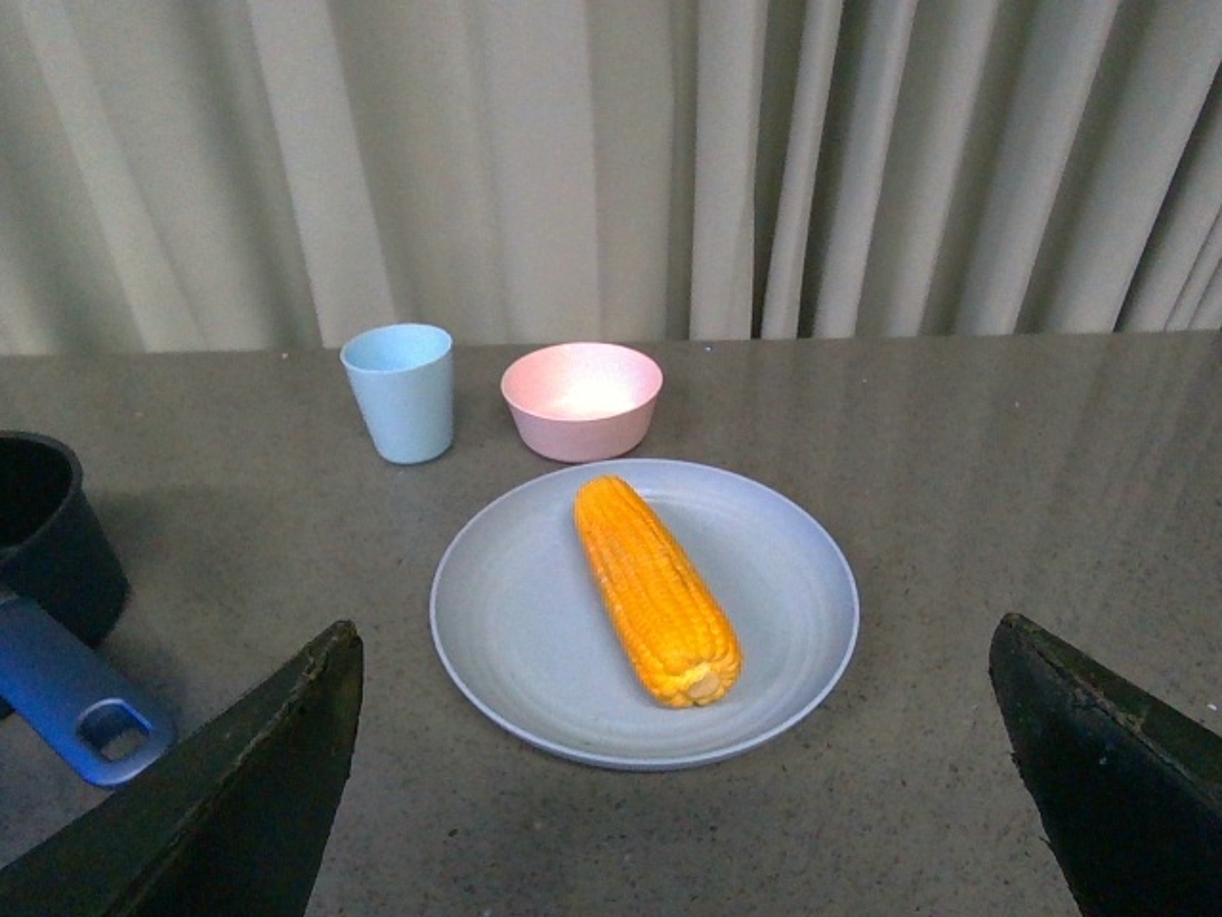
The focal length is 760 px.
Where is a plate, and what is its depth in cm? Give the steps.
Position in the image: (533, 660)
Edges: (428, 615), (860, 615)
Apparent size = 860 - 428 = 432 px
Real size ≈ 21.7 cm
Distance from the camera = focal length · real size / apparent size = 760 · 21.7 / 432 = 38.2 cm
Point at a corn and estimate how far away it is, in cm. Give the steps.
Position in the image: (655, 591)
Edges: (608, 614), (695, 570)
Apparent size = √((695 - 608)² + (614 - 570)²) = 97 px
Real size ≈ 4.9 cm
Distance from the camera = focal length · real size / apparent size = 760 · 4.9 / 97 = 38.4 cm
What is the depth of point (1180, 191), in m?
0.640
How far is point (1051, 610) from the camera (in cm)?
42.1
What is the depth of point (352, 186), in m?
0.624
